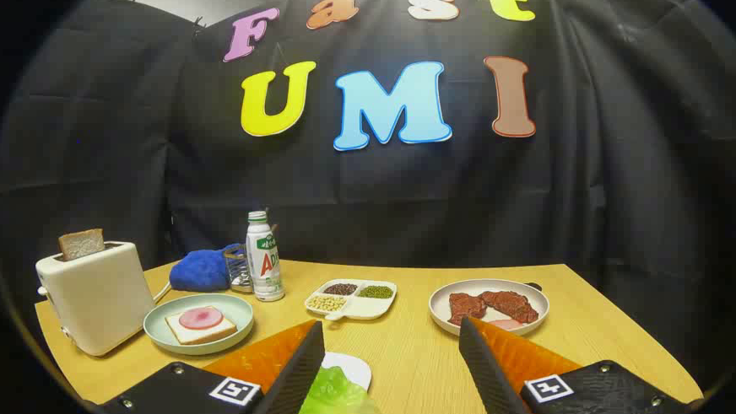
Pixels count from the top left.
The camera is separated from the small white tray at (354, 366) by 29.8 cm.
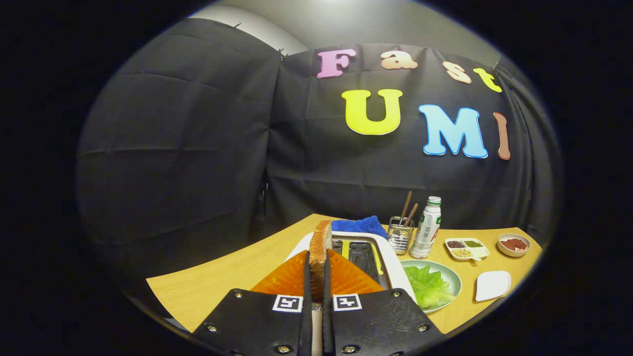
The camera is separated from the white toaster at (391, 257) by 14.7 cm.
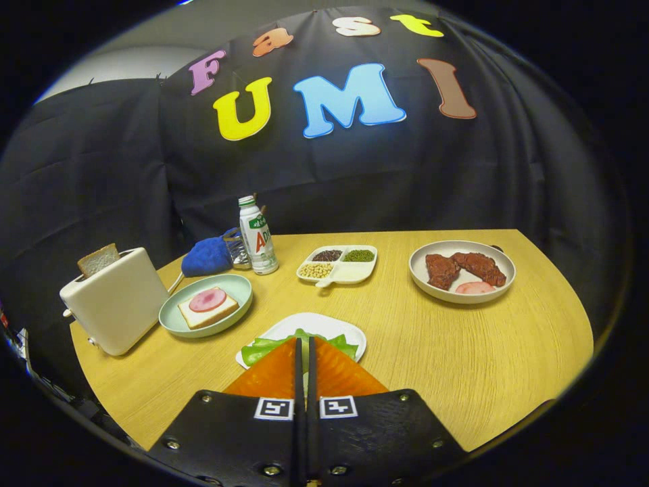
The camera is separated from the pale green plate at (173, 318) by 33.3 cm.
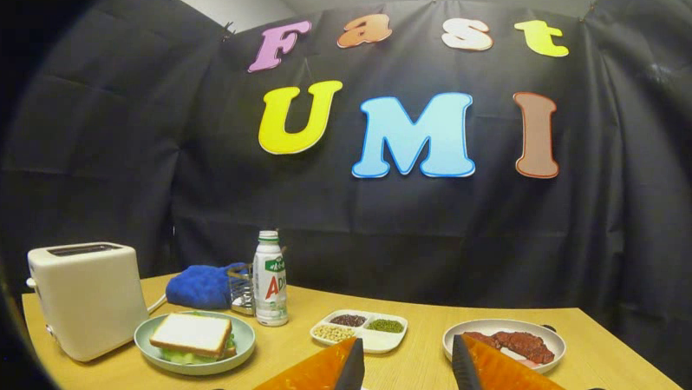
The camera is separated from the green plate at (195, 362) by 28.5 cm.
